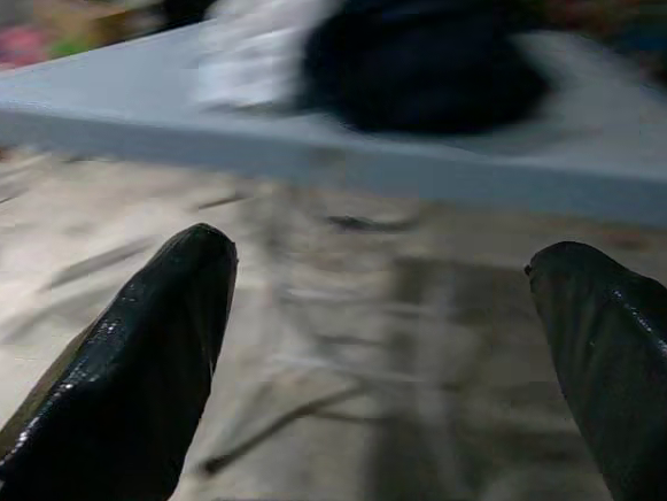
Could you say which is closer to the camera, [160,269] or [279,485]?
[160,269]

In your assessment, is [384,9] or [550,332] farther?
[384,9]

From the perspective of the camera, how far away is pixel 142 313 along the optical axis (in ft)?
0.215

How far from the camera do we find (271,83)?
40.0cm

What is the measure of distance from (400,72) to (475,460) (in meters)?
0.758

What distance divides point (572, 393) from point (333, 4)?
0.419 m

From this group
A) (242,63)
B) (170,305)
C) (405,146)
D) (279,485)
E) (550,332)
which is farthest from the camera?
(279,485)

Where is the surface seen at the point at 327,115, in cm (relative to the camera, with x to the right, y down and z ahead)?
(-0.5, -11.5, 39.4)

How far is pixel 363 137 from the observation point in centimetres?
36.7

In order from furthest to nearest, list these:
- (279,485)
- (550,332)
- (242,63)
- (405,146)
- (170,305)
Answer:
(279,485) > (242,63) > (405,146) > (550,332) > (170,305)

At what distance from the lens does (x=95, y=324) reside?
6.4cm

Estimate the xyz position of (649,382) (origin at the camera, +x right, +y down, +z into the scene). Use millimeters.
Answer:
(44, 18, 63)

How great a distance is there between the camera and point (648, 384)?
63 millimetres

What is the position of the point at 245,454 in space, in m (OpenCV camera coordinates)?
(-0.168, 0.388, 0.883)

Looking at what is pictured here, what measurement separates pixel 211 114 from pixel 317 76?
100 millimetres

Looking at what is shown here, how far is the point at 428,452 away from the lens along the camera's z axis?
871 millimetres

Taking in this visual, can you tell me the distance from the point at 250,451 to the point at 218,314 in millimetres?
894

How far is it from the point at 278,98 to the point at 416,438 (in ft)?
2.416

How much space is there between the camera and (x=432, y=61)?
35.9 cm

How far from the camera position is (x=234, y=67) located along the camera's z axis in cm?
41.7

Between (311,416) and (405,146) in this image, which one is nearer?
(405,146)

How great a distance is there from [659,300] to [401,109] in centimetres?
31.7

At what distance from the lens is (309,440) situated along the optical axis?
0.901 m
